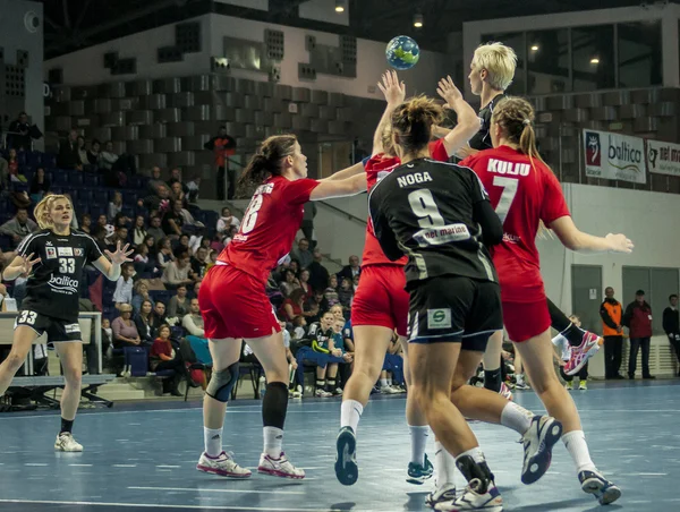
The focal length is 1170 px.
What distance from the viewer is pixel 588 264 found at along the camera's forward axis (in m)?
26.3

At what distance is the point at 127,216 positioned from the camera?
915 inches

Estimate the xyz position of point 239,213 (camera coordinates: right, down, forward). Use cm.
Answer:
(-235, -100, 2739)

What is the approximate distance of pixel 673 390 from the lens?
19.0 m

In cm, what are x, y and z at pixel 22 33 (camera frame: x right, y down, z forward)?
(-764, -535, 2811)

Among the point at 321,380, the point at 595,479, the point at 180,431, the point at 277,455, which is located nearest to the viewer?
the point at 595,479

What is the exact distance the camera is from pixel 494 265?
5.95 m

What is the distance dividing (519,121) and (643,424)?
580 centimetres

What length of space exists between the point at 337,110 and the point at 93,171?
931cm

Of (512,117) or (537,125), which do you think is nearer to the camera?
(512,117)

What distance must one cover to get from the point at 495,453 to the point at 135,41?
2489cm

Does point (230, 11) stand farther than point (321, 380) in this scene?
Yes

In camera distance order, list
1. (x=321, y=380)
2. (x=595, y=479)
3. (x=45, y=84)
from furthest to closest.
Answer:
1. (x=45, y=84)
2. (x=321, y=380)
3. (x=595, y=479)

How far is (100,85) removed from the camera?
31234mm

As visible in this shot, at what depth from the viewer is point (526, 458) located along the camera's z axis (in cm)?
587

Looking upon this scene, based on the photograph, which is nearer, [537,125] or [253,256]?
[253,256]

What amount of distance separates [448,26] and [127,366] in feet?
69.4

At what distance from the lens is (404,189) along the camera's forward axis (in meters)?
5.53

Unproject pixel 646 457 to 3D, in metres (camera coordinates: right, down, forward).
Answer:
(2.09, 1.37, 7.95)

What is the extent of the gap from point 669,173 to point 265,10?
1154cm

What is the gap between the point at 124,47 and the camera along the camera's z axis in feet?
103

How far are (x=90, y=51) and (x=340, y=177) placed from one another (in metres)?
25.5

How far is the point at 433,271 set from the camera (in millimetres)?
5359
